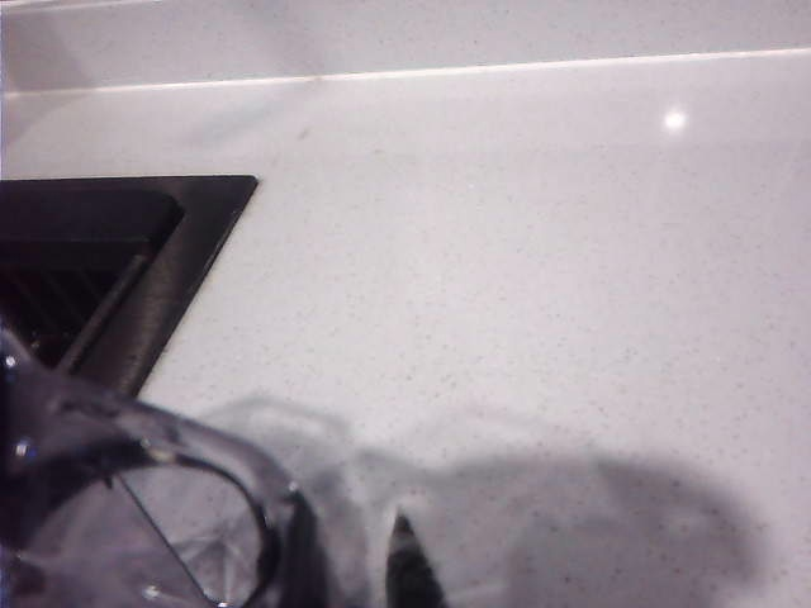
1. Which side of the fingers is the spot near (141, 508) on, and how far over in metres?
0.067 m left
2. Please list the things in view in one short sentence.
A speckled countertop, part of a dark-framed fixture set into it, a shiny translucent object with a curved loop, and a dark pointed tip are in view.
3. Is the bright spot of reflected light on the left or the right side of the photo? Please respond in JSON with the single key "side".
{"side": "right"}
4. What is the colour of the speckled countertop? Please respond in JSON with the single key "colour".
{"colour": "white"}
